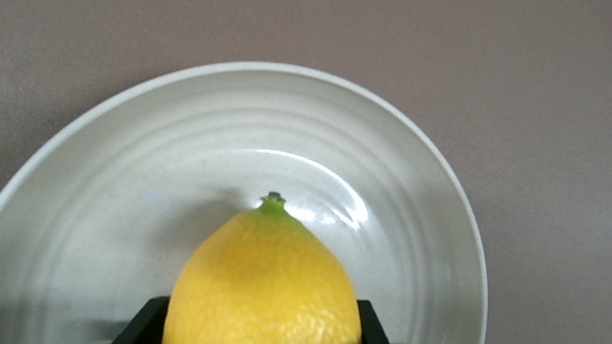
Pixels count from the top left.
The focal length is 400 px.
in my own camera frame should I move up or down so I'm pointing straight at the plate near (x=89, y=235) up
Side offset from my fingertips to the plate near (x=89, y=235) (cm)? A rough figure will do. left 5
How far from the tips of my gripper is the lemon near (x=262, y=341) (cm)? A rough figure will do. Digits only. 6
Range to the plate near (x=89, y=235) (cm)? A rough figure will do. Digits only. 13
